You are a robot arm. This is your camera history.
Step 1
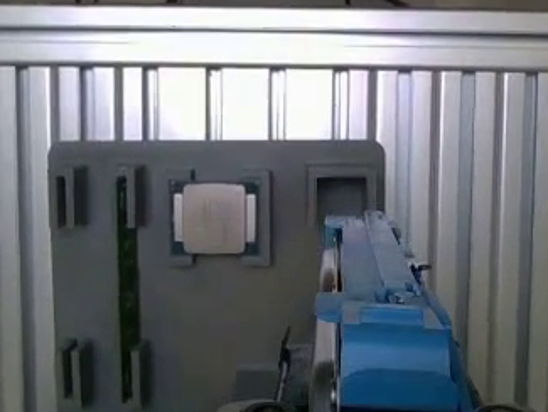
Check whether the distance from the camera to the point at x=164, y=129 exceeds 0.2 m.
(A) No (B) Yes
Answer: (B)
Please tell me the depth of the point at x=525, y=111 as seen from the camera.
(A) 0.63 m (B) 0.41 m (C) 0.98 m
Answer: (B)
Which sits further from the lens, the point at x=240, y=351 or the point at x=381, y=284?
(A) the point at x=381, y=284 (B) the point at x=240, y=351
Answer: (B)
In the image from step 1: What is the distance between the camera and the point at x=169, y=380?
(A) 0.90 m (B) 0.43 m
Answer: (B)
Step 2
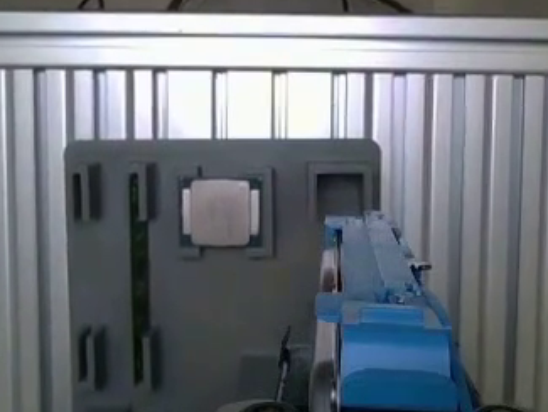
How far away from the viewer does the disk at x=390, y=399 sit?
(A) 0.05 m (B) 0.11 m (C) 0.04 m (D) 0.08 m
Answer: (B)
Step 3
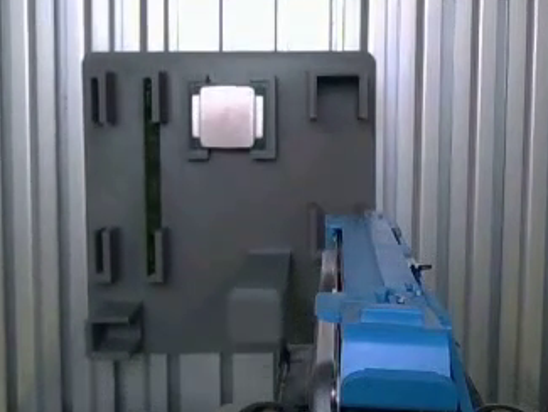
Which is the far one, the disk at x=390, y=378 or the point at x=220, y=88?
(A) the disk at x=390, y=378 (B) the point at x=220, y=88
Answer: (B)
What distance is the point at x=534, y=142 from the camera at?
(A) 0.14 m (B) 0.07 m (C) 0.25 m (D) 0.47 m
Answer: (D)
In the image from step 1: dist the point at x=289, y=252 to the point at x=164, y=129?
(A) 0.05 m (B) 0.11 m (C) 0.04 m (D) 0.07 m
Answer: (B)
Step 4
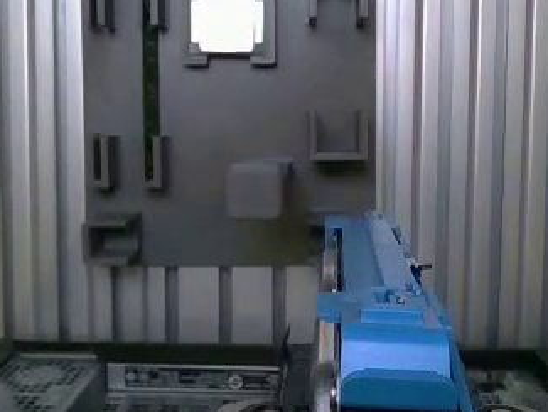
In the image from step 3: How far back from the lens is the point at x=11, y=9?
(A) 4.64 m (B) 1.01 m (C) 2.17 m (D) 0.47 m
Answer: (D)
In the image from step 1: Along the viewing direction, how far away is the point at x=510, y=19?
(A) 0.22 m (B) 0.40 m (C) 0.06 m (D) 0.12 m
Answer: (B)
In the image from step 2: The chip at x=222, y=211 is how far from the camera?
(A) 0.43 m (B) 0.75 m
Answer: (A)
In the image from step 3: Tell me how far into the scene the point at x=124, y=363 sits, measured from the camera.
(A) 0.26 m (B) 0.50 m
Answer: (B)
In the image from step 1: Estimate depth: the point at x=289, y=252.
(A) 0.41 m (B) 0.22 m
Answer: (A)
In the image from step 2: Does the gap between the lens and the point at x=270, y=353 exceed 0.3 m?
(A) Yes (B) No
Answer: (A)
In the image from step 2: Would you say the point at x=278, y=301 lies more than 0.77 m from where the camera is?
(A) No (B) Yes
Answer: (A)
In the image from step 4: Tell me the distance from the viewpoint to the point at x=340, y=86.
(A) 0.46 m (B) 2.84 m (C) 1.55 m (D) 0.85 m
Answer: (A)
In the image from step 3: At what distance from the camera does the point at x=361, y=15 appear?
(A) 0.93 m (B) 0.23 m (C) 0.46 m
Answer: (C)
